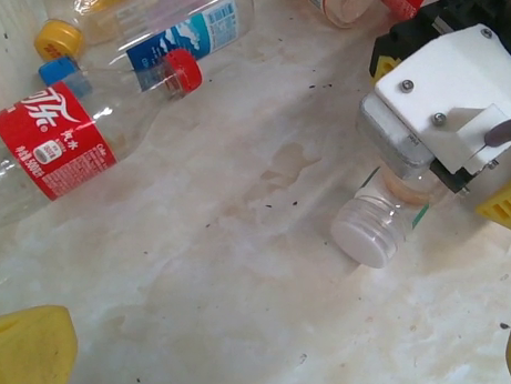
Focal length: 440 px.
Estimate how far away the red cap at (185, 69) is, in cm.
29.7
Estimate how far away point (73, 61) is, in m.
0.303
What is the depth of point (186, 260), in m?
0.271
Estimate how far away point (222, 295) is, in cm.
26.1
